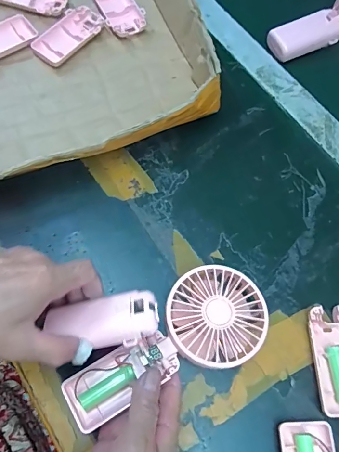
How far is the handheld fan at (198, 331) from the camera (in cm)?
32.5
